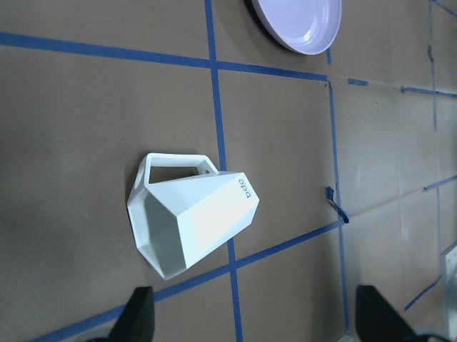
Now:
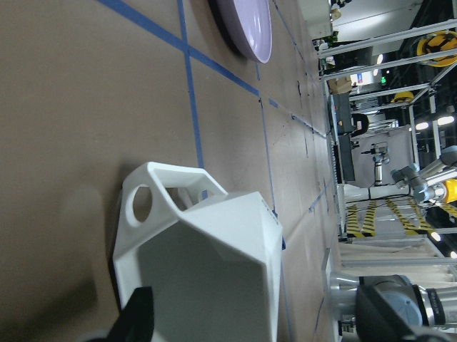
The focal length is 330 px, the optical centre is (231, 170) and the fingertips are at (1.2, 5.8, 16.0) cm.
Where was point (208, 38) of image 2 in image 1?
[246, 47]
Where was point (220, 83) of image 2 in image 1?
[258, 81]
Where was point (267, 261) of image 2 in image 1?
[177, 216]
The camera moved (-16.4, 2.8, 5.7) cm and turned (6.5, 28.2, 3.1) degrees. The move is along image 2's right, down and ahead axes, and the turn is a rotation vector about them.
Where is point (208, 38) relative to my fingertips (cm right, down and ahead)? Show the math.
In image 1: (246, 47)
Lens distortion: small
Corrected for the turn = (246, 47) rotated by (-6.5, -28.2, -3.1) degrees = (69, 82)
Shift in x = 69 - 208 = -139 px
Pixels from centre = 69 - 231 = -162 px
Depth = (focal length * move right - pixels from centre * move ahead) / shift = (330 * (-16.4) - (-162) * 5.7) / (-139) = (-5412 - (-923.4)) / (-139) = -4488.6 / (-139) = 32.3 cm
Right of the camera = (x - centre x) * depth / focal length = (208 - 231) * 32.3 / 330 = -2.3 cm
Down from the camera = (y - centre y) * depth / focal length = (38 - 170) * 32.3 / 330 = -12.9 cm
From the fingertips = (right, down, depth) - fingertips = (-2.3, -12.9, 32.3) - (1.2, 5.8, 16.0) = (-3.5, -18.7, 16.3) cm
If I closed now, would that point be between the fingertips? no
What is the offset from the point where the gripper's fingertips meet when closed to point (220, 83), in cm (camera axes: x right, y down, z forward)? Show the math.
In image 1: (258, 81)
Lens distortion: small
Corrected for the turn = (258, 81) rotated by (-6.5, -28.2, -3.1) degrees = (84, 118)
Shift in x = 84 - 220 = -136 px
Pixels from centre = 84 - 231 = -147 px
Depth = (focal length * move right - pixels from centre * move ahead) / shift = (330 * (-16.4) - (-147) * 5.7) / (-136) = (-5412 - (-837.9)) / (-136) = -4574.1 / (-136) = 33.6 cm
Right of the camera = (x - centre x) * depth / focal length = (220 - 231) * 33.6 / 330 = -1.1 cm
Down from the camera = (y - centre y) * depth / focal length = (83 - 170) * 33.6 / 330 = -8.9 cm
From the fingertips = (right, down, depth) - fingertips = (-1.1, -8.9, 33.6) - (1.2, 5.8, 16.0) = (-2.3, -14.7, 17.6) cm
If I closed now, would that point be between the fingertips? no
